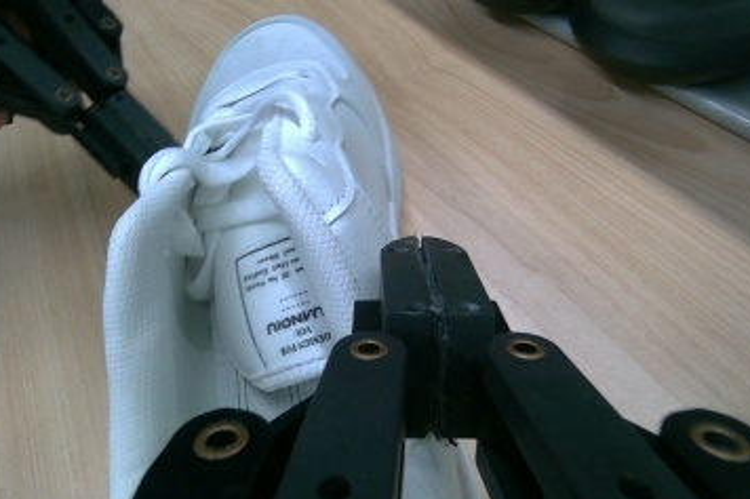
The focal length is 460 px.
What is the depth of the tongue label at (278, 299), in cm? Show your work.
Physical size ≈ 4.0 cm
Edge pixels: (260, 250), (301, 360)
Size in pixels = √((301 − 260)² + (360 − 250)²) = 117 px
Depth = focal length × physical size / size in pixels = 460 × 4.0 / 117 = 15.7 cm
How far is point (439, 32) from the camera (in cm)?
28.3
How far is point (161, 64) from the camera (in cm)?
34.3
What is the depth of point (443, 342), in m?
0.078
